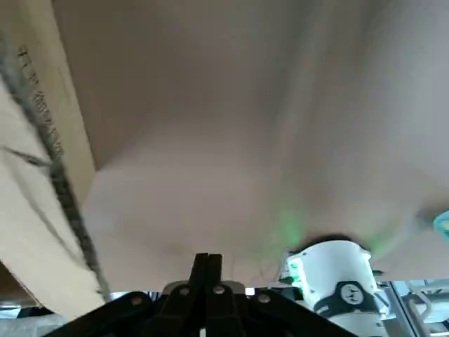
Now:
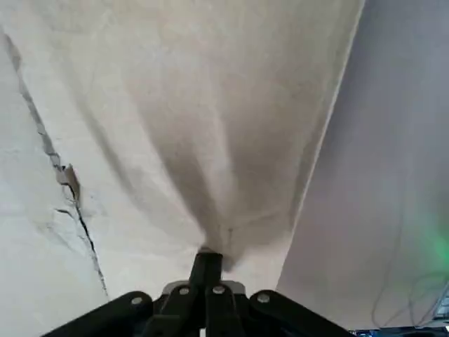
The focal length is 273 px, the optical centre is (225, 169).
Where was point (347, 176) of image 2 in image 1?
[177, 158]
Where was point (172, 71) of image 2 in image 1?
out of view
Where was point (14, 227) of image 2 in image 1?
out of view
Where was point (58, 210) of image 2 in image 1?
out of view
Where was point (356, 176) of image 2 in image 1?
[185, 159]
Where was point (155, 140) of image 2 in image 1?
out of view
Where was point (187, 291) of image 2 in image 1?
on the gripper
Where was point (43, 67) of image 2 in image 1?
out of view
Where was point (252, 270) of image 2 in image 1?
[63, 232]
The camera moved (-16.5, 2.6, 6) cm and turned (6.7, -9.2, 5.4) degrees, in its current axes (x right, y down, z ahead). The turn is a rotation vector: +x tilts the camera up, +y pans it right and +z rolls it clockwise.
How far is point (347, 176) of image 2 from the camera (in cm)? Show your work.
In image 1: (177, 158)
Lens distortion: small
With the camera's turn undone = (177, 158) rotated by (-6.7, 9.2, -5.4) degrees = (222, 192)
Shift in x = 222 − 347 = -125 px
Pixels from centre = 222 − 225 = -3 px
Depth = (focal length × move right − pixels from centre × move ahead) / shift = (273 × (-16.5) − (-3) × 6) / (-125) = (-4504.5 − (-18)) / (-125) = -4486.5 / (-125) = 35.9 cm
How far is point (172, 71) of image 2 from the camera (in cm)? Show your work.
In image 1: out of view, so can't triangulate
Estimated depth ≈ 19.3 cm
